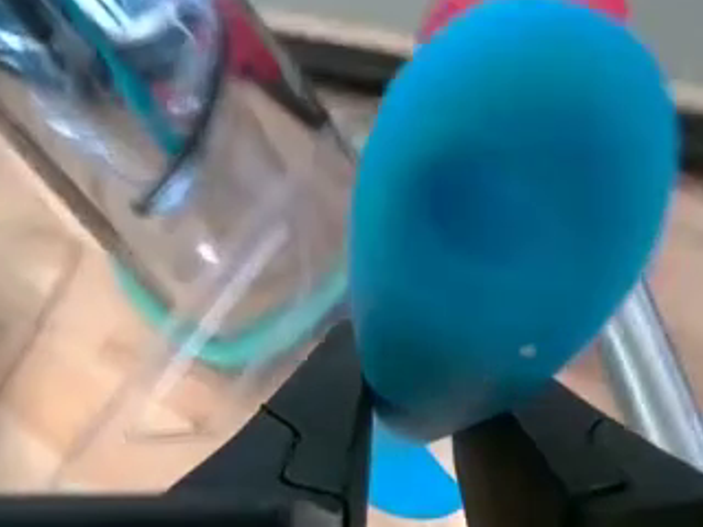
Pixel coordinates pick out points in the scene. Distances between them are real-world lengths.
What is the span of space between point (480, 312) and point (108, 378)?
300 millimetres

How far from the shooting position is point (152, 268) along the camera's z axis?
258mm

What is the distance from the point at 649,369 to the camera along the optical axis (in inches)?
6.90

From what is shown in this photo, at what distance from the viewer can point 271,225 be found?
266mm

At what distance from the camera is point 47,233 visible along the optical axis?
0.408 meters

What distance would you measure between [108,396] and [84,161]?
14.7 centimetres

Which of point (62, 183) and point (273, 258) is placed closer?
point (62, 183)

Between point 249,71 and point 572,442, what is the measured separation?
18.7cm

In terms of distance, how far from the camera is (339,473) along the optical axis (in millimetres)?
63

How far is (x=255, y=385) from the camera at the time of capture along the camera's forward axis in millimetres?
303

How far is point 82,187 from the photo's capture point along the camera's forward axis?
0.747ft

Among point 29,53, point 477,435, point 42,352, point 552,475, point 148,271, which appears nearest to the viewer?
point 552,475

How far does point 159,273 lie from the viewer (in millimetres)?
260

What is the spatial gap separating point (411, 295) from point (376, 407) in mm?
27

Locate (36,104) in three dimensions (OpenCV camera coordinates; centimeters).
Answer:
(-9.1, -4.6, 20.2)

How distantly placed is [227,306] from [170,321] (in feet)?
0.098

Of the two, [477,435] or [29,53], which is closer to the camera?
[477,435]

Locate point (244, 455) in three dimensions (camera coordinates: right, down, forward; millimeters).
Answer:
(-10, 17, 65)

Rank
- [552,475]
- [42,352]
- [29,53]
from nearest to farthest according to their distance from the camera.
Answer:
[552,475] < [29,53] < [42,352]

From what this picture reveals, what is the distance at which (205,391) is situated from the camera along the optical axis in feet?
1.020

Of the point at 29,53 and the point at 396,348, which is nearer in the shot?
the point at 396,348

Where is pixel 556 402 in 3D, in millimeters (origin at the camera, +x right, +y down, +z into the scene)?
(22, 15, 76)

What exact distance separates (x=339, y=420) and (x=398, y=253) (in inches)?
0.76
